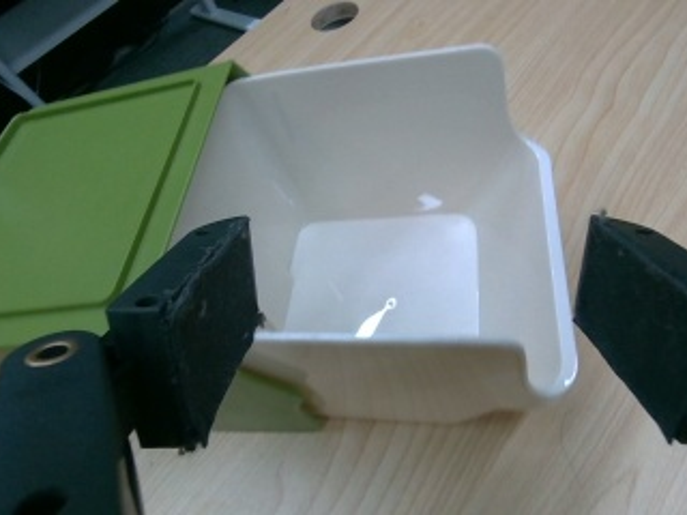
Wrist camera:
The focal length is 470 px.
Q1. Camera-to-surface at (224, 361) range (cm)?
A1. 9cm, roughly.

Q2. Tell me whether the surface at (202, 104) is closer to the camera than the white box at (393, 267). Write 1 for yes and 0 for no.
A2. 1

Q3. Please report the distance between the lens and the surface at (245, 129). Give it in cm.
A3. It's about 25cm away.

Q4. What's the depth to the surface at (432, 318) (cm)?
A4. Around 25cm.

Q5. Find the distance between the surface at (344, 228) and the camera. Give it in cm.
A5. Maybe 31cm.

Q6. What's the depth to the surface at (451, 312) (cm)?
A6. It's roughly 25cm from the lens.

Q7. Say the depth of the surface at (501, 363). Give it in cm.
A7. Around 13cm.

